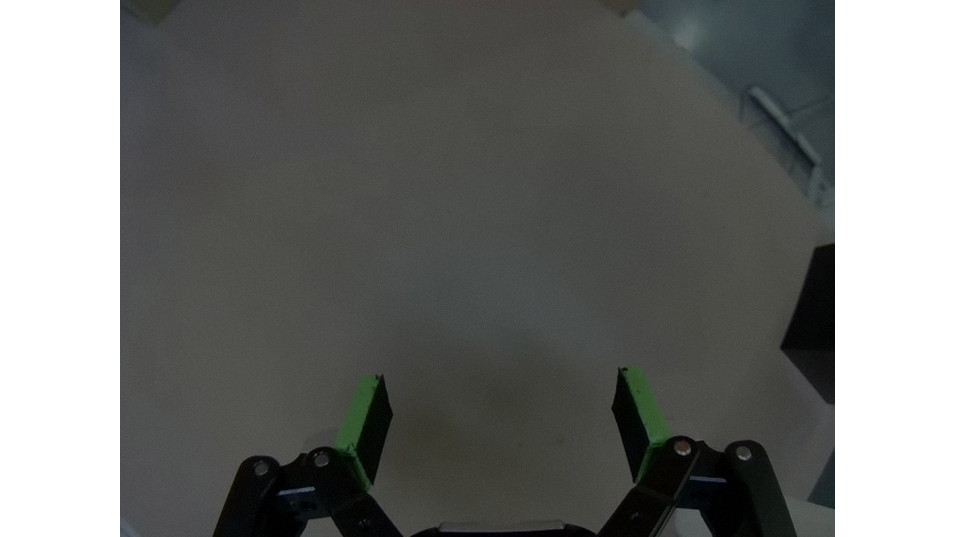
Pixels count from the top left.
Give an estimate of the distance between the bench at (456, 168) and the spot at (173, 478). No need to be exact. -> About 306 mm
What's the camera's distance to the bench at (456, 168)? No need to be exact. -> About 256 mm
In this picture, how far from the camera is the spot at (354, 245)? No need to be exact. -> About 244 mm
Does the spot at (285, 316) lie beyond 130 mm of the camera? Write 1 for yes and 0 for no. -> 1
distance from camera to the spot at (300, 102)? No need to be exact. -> About 247 mm
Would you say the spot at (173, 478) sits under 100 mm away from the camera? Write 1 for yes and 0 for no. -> 0
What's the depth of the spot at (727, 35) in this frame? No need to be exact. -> About 1411 mm
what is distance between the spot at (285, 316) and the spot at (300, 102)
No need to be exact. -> About 147 mm
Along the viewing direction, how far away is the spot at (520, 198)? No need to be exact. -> About 259 mm
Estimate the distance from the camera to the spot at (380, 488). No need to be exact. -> About 231 mm
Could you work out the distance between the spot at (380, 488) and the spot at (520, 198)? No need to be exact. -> About 207 mm
